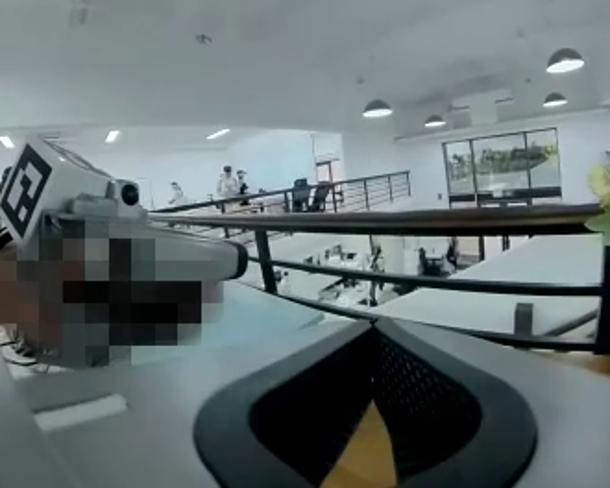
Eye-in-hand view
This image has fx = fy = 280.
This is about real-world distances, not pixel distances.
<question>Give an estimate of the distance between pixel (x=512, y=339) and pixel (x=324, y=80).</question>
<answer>5.24 metres</answer>
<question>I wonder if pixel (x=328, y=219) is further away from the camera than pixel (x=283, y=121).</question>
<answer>no</answer>
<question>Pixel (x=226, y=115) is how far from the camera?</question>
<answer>4.15 metres</answer>
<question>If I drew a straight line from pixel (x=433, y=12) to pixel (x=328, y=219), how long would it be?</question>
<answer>4.04 metres</answer>
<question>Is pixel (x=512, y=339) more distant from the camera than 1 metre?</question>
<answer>no</answer>
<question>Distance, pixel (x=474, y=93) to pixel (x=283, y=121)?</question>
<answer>4.33 metres</answer>
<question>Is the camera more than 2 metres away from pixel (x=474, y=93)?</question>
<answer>yes</answer>
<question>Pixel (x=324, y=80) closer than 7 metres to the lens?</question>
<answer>yes</answer>
